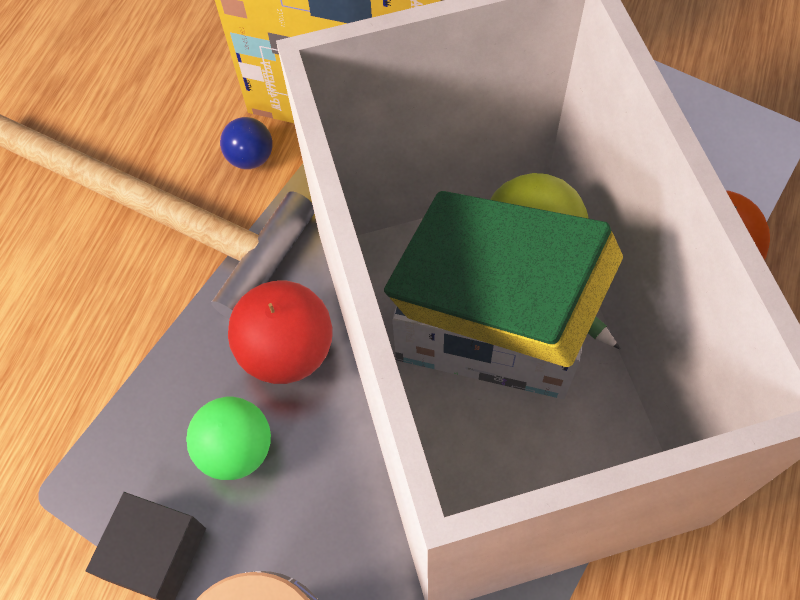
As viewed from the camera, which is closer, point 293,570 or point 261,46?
point 293,570

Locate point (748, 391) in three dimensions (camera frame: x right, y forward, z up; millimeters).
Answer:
(184, 456, -48)

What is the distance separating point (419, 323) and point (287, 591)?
0.640ft

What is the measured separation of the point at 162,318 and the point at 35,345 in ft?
0.321

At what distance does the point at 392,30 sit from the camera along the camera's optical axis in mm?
504

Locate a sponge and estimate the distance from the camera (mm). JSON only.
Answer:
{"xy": [506, 274], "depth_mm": 467}

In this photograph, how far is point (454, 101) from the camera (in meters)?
0.578

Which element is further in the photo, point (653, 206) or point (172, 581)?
point (172, 581)

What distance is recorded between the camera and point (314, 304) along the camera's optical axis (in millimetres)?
605

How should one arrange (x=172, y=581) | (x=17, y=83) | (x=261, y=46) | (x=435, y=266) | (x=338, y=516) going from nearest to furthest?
1. (x=435, y=266)
2. (x=172, y=581)
3. (x=338, y=516)
4. (x=261, y=46)
5. (x=17, y=83)

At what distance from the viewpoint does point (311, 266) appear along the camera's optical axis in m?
0.684

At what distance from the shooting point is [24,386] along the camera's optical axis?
25.49 inches

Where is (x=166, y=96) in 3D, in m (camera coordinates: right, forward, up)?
(-0.207, 0.767, 0.181)

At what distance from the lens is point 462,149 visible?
62.9 cm

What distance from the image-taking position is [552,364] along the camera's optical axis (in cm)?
57.5

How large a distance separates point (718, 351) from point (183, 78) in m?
0.527

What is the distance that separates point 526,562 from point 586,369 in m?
0.186

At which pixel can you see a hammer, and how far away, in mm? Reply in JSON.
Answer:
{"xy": [174, 210], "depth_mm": 682}

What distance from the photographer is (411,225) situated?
69.5 centimetres
